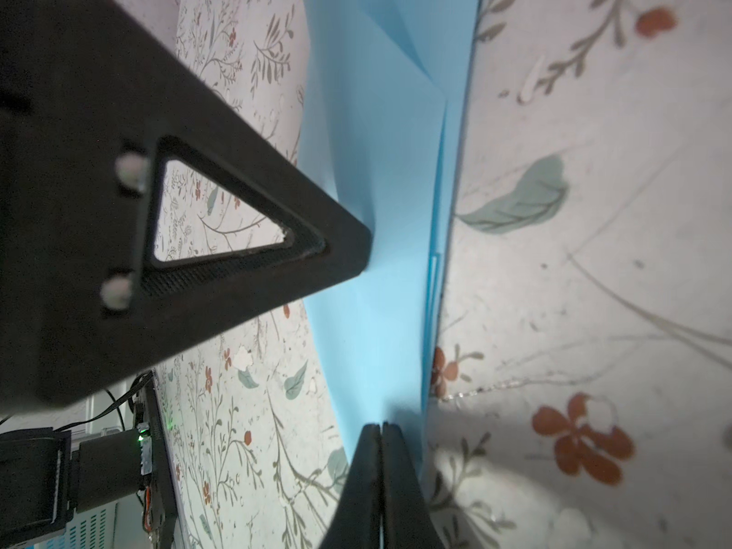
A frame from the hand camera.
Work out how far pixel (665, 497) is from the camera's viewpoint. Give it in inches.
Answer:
about 2.0in
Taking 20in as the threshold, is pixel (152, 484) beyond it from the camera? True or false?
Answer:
false
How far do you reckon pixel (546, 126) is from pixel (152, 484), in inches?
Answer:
about 17.4in
